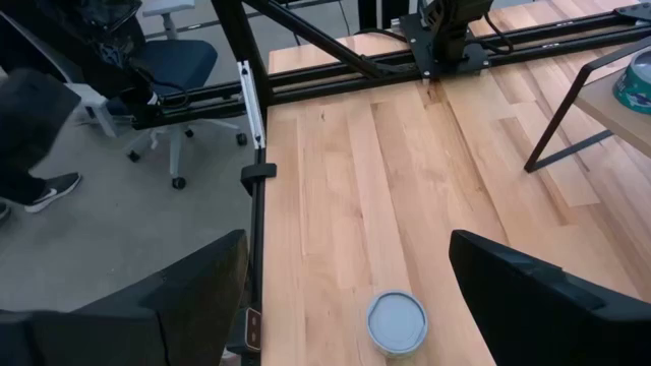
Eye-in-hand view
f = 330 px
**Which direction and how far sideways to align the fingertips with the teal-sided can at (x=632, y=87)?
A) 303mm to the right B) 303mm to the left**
A) 303mm to the right

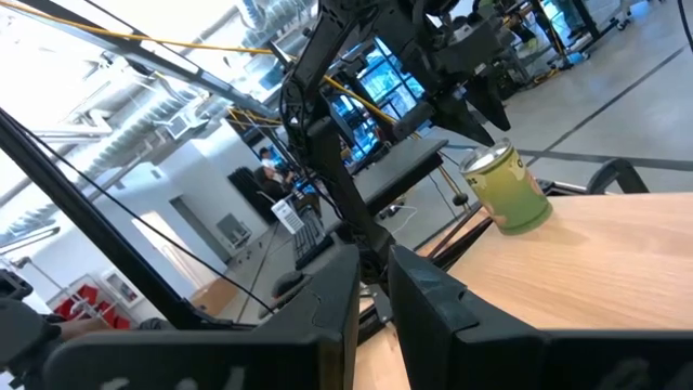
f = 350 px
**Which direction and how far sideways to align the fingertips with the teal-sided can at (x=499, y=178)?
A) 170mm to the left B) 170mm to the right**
B) 170mm to the right

